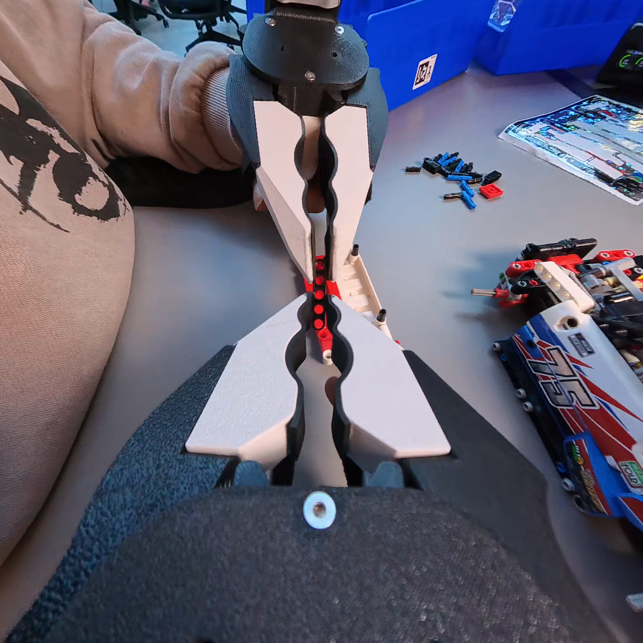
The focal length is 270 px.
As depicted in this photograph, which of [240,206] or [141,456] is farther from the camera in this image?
[240,206]

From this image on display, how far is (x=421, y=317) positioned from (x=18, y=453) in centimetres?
24.7

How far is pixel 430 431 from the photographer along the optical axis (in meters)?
0.068

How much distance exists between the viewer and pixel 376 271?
227 mm

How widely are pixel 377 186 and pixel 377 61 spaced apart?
149 millimetres

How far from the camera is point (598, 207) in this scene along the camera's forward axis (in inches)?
10.11

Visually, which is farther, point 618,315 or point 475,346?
point 475,346

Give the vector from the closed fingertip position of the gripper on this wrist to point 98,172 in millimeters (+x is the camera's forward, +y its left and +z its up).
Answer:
(74, 188, 111)

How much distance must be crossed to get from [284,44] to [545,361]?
234 millimetres

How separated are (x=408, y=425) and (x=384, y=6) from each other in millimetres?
707

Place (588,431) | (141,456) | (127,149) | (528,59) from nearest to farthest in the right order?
(141,456) < (588,431) < (127,149) < (528,59)

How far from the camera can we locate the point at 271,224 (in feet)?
0.865

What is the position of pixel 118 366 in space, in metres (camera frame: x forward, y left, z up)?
(0.190, 0.143, -0.032)

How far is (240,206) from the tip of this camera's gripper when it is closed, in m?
0.187

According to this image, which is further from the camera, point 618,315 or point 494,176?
point 494,176

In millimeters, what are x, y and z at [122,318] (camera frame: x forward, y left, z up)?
(212, 156, 2)

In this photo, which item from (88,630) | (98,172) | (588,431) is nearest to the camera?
(88,630)

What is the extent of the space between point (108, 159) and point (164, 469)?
0.363 meters

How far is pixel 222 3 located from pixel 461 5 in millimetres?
2822

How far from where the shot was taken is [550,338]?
5.93 inches

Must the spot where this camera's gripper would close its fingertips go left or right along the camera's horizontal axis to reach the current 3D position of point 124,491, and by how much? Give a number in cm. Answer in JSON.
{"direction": "left", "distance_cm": 4.1}

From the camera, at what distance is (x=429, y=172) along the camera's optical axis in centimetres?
29.8

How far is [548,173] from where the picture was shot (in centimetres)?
28.8

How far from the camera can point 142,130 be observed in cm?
25.7

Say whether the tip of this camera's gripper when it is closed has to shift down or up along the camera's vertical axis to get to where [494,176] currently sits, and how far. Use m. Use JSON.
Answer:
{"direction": "up", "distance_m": 0.135}

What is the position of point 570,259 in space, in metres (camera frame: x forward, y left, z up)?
(0.188, -0.174, 0.043)

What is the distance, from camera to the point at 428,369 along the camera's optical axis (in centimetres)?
8.7
